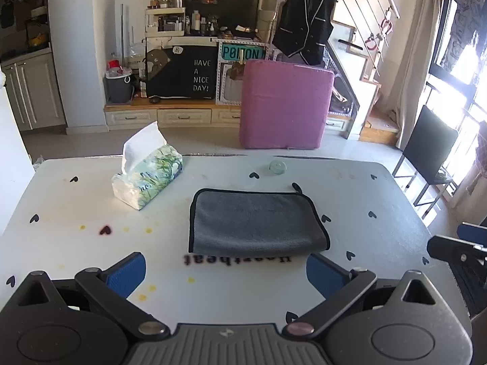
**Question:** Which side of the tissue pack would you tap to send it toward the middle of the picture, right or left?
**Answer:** Left

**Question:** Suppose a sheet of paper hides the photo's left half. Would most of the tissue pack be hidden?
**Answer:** Yes

